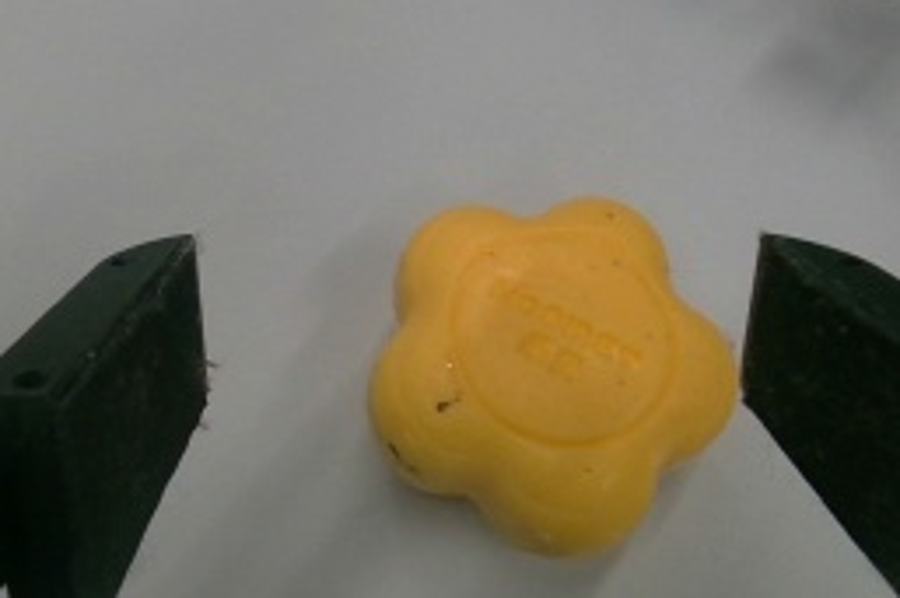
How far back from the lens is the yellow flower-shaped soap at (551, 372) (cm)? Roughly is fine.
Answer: 13cm
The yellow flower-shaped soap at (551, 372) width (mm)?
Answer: 60mm
